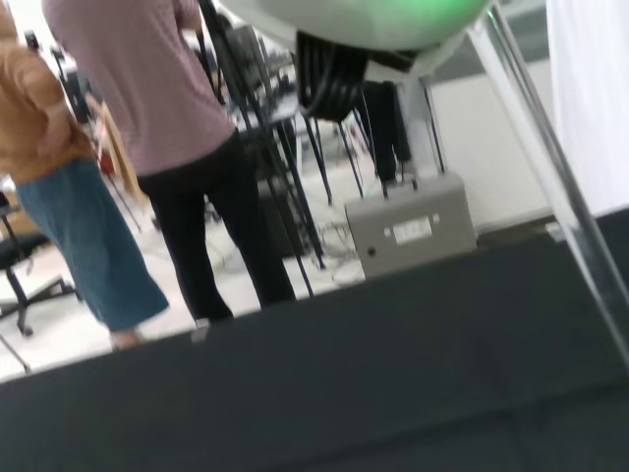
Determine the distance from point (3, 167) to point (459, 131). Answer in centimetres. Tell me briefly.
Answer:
~166 cm
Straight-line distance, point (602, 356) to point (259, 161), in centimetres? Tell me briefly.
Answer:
Around 238 cm, point to point.
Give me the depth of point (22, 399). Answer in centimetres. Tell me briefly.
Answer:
Estimated at 82 cm.
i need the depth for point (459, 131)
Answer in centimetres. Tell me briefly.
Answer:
About 239 cm from the camera.
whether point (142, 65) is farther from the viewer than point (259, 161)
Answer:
Nope.
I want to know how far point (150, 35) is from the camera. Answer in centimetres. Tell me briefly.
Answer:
Its depth is about 162 cm.
